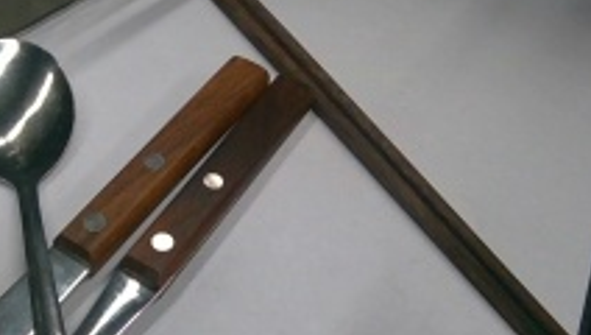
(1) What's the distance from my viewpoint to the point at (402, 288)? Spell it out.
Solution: one hundred seventy-three millimetres
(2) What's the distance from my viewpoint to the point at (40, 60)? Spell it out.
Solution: one hundred eighty-five millimetres
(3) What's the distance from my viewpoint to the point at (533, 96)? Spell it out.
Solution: two hundred fifty-nine millimetres
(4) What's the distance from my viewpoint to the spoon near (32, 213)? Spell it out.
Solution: one hundred fifty-six millimetres
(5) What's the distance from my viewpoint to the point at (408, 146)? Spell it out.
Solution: two hundred eighteen millimetres
